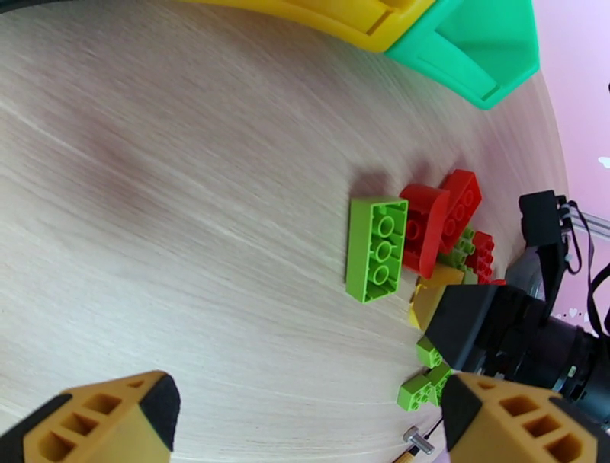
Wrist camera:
The long green brick at (375,247) has a depth from the camera of 7.6 inches.
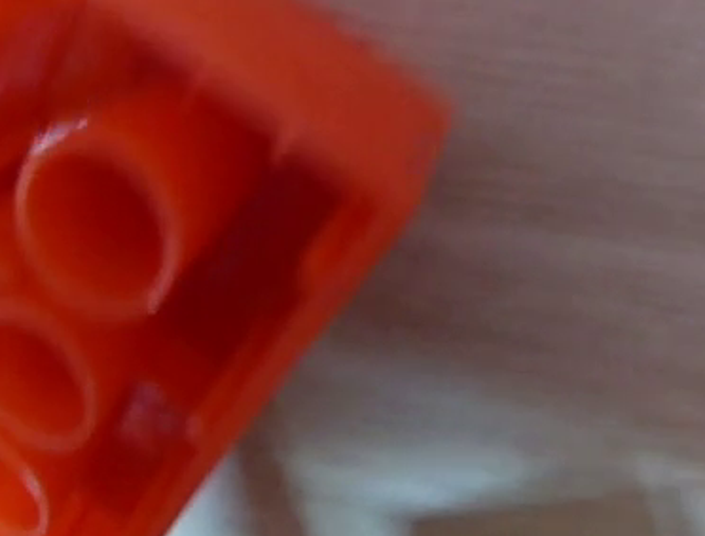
The spot at pixel (499,470) has a depth from the camera of 3.1 inches.
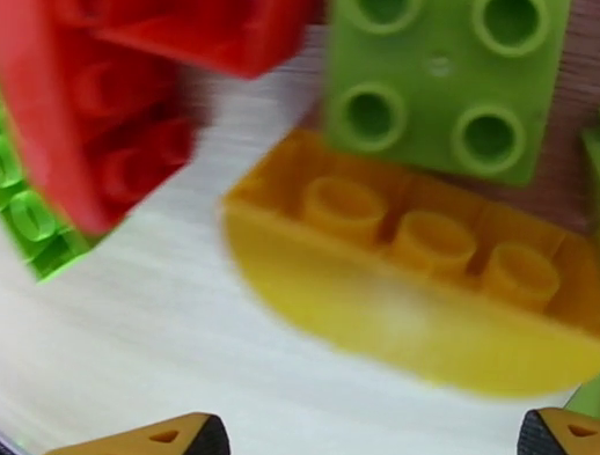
The yellow curved brick at (421,290) has a depth from the camera of 2.5 inches.
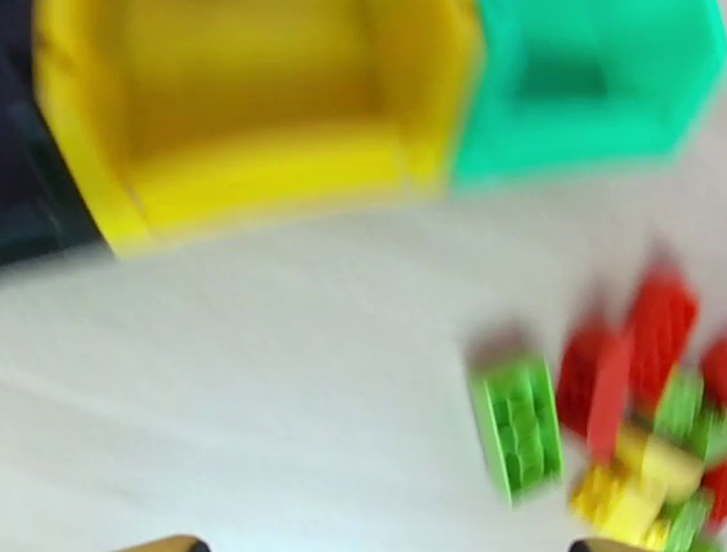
The legos at (609,400) has a depth from the camera of 8.9 inches.
